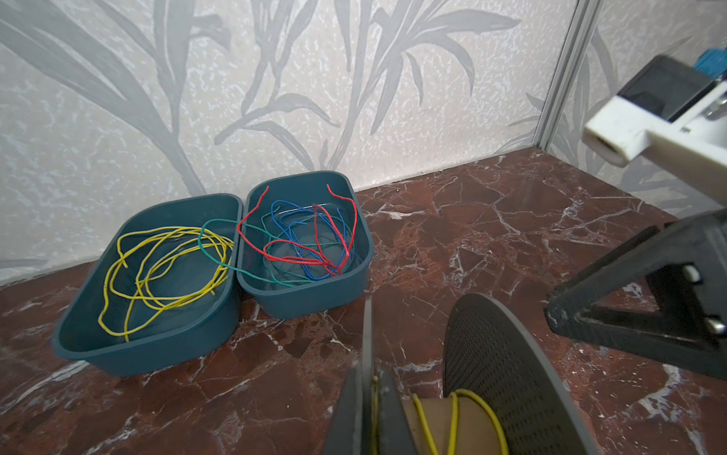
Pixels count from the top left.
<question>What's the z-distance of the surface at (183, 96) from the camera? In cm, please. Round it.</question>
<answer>41 centimetres</answer>
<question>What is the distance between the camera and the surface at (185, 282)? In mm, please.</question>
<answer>395 millimetres</answer>
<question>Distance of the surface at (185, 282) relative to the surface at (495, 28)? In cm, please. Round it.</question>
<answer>69 centimetres</answer>
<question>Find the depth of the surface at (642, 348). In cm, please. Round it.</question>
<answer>13 centimetres</answer>
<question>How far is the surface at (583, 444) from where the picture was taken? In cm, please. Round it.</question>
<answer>7 centimetres</answer>
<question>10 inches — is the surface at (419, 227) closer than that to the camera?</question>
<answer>No</answer>
